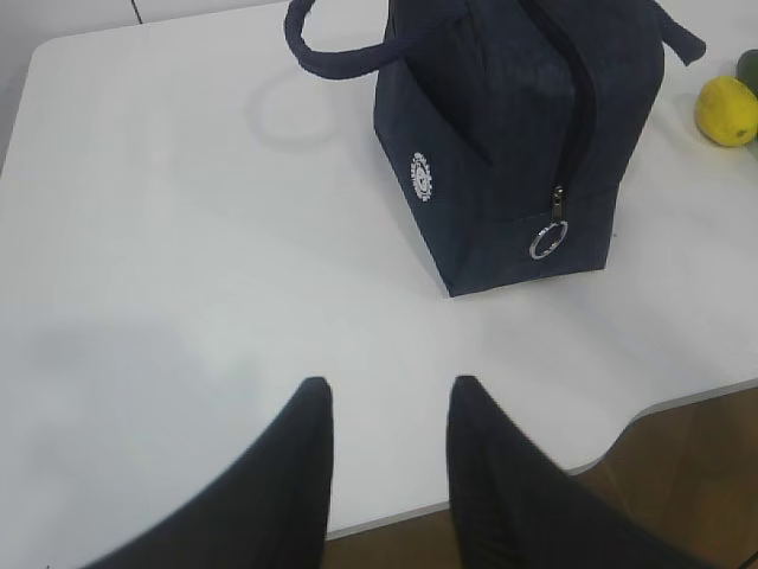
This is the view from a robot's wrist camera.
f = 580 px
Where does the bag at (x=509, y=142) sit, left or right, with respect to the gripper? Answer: Relative to the gripper, the bag at (x=509, y=142) is on the right.
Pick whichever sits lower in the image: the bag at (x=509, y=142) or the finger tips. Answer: The finger tips are lower in the image.
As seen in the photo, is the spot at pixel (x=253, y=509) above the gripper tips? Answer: No.
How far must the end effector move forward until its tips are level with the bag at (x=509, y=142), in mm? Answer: The forward offset of the bag at (x=509, y=142) from the gripper's fingertips along the gripper's axis is 215 mm.
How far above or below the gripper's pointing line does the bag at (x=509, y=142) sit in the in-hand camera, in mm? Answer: Seen from the wrist camera, the bag at (x=509, y=142) sits off the gripper axis vertically, at 25 mm up.
